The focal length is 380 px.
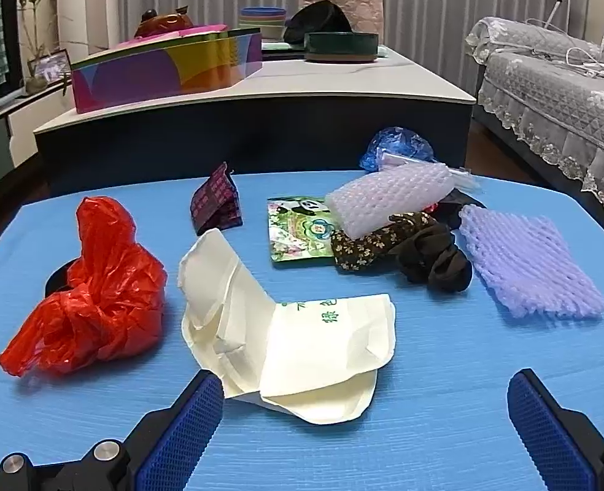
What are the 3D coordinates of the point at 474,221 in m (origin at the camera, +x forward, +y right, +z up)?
(0.301, 0.147, 0.022)

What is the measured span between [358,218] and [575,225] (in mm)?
258

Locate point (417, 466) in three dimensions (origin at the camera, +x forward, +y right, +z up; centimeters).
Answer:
(15.4, 5.3, -10.7)

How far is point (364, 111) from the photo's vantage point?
1.282 feet

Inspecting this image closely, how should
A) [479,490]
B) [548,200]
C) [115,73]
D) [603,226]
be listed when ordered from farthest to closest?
[603,226]
[115,73]
[548,200]
[479,490]

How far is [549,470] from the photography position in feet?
0.213

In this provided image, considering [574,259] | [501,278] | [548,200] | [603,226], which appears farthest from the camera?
[603,226]

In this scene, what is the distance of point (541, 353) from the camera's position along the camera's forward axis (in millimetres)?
201

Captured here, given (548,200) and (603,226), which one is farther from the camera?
(603,226)

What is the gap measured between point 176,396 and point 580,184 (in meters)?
1.059

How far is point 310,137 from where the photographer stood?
16.24 inches

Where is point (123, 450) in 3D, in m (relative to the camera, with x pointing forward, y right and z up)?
(0.069, -0.042, -0.044)

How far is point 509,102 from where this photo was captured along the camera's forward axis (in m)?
1.230

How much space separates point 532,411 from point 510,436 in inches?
4.24

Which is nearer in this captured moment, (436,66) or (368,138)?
(368,138)

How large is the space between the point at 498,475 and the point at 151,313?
218 millimetres

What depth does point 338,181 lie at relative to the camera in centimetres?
40.4

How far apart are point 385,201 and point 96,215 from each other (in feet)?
0.628

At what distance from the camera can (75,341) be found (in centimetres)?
19.4

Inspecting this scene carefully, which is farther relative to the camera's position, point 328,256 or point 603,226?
point 603,226

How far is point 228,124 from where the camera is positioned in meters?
0.411

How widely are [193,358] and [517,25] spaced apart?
1895mm

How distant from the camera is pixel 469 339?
8.63 inches
